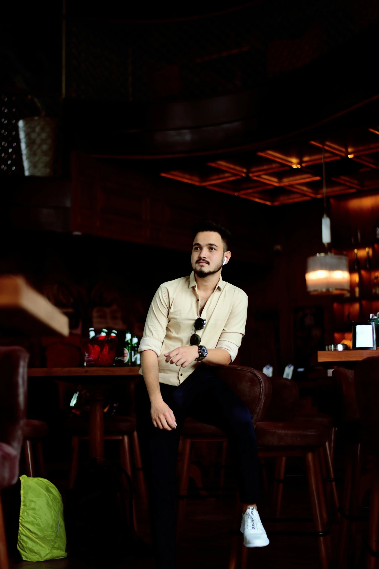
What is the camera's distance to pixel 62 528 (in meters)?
3.19

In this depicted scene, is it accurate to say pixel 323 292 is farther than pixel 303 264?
No

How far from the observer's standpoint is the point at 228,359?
2662mm

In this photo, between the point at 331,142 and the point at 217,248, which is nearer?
the point at 217,248

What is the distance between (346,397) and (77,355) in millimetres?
5074

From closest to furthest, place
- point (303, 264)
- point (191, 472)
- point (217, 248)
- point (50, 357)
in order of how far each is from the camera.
1. point (217, 248)
2. point (191, 472)
3. point (50, 357)
4. point (303, 264)

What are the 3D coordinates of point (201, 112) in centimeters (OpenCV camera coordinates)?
(12, -171, 648)

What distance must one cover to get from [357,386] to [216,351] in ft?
2.21

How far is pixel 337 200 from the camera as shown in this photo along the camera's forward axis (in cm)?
861

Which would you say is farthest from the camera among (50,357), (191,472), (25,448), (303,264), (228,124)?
(303,264)

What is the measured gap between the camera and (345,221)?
858 centimetres

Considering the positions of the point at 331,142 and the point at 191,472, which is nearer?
the point at 191,472

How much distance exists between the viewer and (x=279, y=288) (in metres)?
9.06

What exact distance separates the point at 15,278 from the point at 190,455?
4.83 m

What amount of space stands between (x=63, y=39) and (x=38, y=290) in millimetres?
2870

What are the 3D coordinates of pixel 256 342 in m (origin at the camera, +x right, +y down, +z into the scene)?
(0.93, 0.81, 9.06)

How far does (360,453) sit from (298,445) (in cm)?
48

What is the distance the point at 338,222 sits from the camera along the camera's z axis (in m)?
8.57

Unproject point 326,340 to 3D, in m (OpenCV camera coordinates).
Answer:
(1.78, 0.72, 8.42)

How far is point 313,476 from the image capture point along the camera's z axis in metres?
2.49

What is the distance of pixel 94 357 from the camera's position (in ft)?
11.1

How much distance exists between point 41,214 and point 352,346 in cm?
391

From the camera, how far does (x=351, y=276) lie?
8.29m
